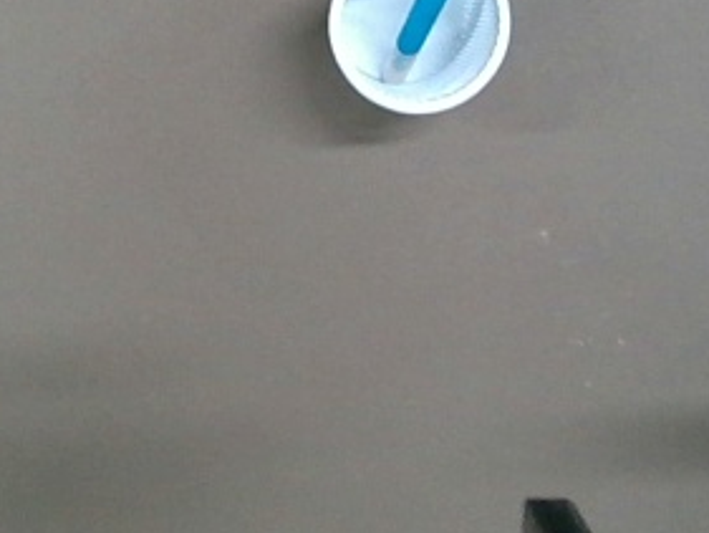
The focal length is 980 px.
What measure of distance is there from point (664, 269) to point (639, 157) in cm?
7.2

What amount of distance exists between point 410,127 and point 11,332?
281 mm

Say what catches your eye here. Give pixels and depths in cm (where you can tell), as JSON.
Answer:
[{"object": "blue marker", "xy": [432, 1], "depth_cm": 49.4}, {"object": "blue cup", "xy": [359, 44]}]

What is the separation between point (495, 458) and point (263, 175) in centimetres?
23.5

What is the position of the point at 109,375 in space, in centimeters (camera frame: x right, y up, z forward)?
(-15.6, -6.9, 62.0)

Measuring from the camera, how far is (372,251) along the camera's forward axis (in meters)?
0.610

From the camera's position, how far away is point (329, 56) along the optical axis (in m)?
0.580

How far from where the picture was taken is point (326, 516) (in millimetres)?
650

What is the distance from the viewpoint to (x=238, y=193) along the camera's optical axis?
59.7 centimetres

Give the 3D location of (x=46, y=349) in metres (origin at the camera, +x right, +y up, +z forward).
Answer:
(-0.196, -0.053, 0.614)

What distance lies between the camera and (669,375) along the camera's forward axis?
639mm

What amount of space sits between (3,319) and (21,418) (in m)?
0.066

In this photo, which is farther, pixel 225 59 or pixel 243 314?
pixel 243 314

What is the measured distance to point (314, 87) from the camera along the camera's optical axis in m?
0.584

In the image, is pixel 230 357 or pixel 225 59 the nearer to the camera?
pixel 225 59

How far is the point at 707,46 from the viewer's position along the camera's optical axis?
0.591 m

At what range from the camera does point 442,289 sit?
61.8cm

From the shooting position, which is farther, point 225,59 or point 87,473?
point 87,473
